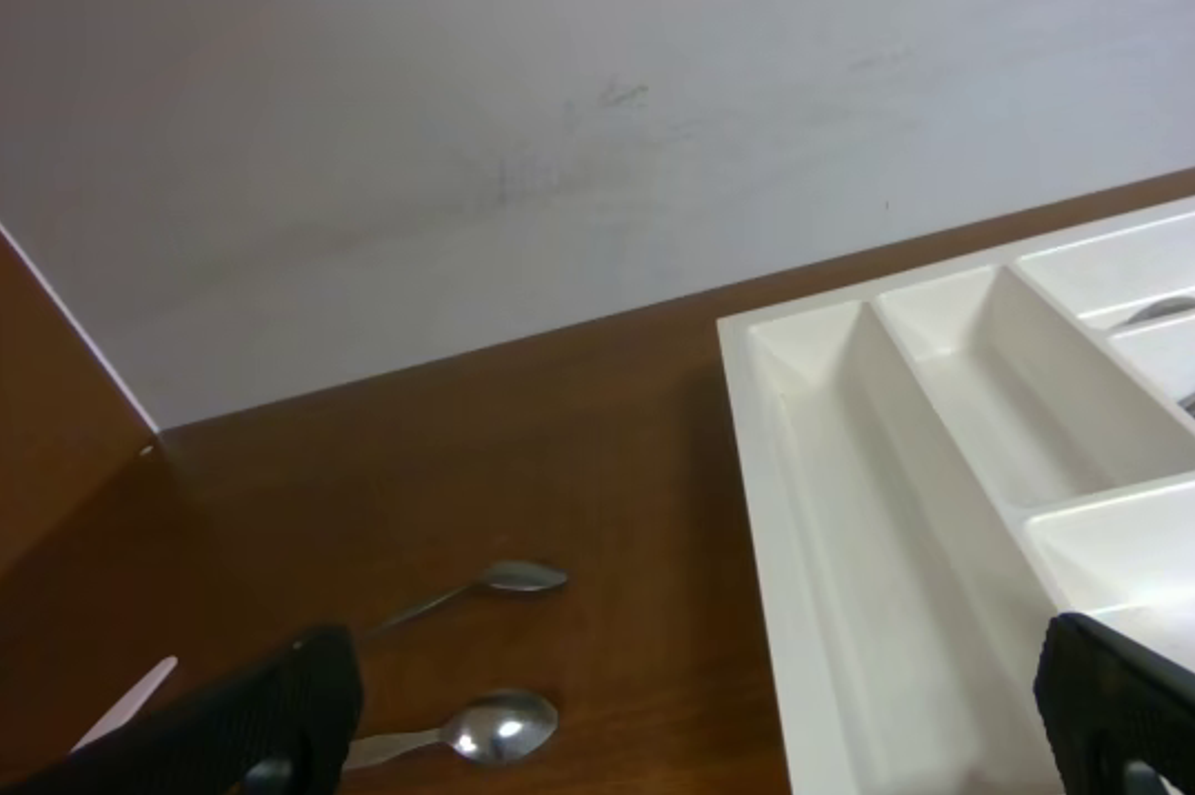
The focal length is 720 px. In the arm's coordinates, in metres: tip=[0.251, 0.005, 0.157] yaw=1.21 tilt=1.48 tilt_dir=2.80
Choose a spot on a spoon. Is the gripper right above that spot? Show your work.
Spoon: at (503, 729)
Where the gripper would land: below the picture
Error right in the picture: about -0.121 m
Error up in the picture: about 0.110 m
Picture right, in the arm's axes = (cos(yaw), sin(yaw)) = (cos(1.21), sin(1.21)) = (0.353, 0.936)
Picture up, in the arm's axes = (-sin(yaw), cos(yaw)) = (-0.936, 0.353)
Move = error right * picture right + error up * picture up = -0.121 * (0.353, 0.936) + 0.110 * (-0.936, 0.353) = (-0.146, -0.074) m
Target = tip + move = (0.251, 0.005) + (-0.146, -0.074) = (0.105, -0.069) m
Distance to move = sqrt((-0.146)^2 + (-0.074)^2) = 0.164 m
Lined up (within 0.02 m)? 0.164 >= 0.02, so no
